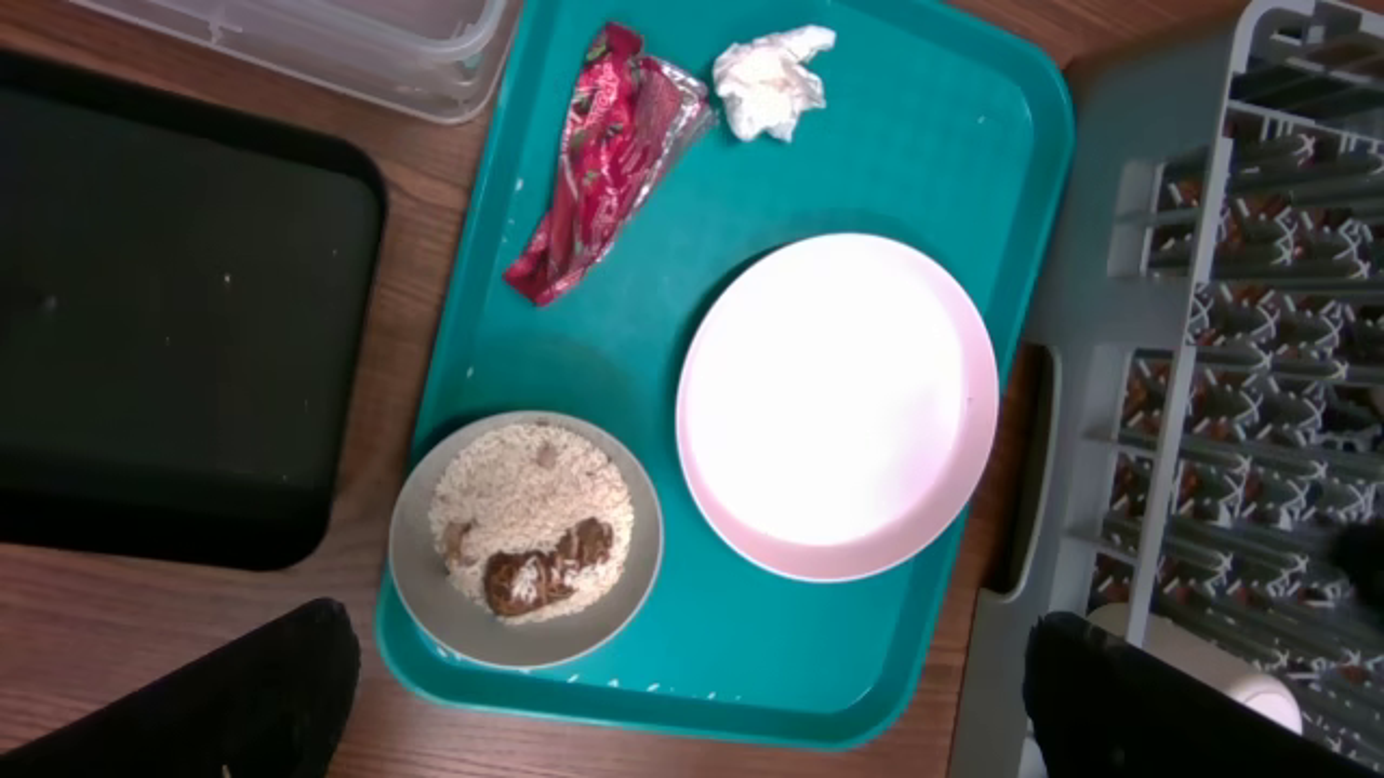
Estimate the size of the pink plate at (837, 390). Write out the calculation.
Physical span ≈ 18.9 cm
Edge pixels: (837, 234), (837, 580)
Span in the image = 580 - 234 = 346 px
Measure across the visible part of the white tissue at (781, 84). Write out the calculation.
Physical span ≈ 5.1 cm
Edge pixels: (714, 84), (820, 84)
Span in the image = 820 - 714 = 106 px
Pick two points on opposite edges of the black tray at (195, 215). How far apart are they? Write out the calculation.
Physical span ≈ 20.2 cm
Edge pixels: (146, 554), (196, 103)
Span in the image = sqrt((196 - 146)^2 + (554 - 103)^2) = 454 px
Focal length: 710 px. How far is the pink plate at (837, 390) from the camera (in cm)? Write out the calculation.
Depth = focal length * physical span / span in the image = 710 * 18.9 / 346 = 38.8 cm
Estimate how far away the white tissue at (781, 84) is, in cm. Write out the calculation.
Depth = focal length * physical span / span in the image = 710 * 5.1 / 106 = 34.2 cm
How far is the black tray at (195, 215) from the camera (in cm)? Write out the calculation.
Depth = focal length * physical span / span in the image = 710 * 20.2 / 454 = 31.6 cm
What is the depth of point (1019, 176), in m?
0.41
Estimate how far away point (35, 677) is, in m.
0.32
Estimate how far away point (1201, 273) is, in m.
0.33
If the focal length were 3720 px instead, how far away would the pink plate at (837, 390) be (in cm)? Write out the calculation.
Depth = focal length * physical span / span in the image = 3720 * 18.9 / 346 = 203.2 cm
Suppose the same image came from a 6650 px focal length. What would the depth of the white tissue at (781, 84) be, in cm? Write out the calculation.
Depth = focal length * physical span / span in the image = 6650 * 5.1 / 106 = 320.0 cm
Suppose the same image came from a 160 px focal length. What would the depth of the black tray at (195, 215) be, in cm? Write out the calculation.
Depth = focal length * physical span / span in the image = 160 * 20.2 / 454 = 7.1 cm
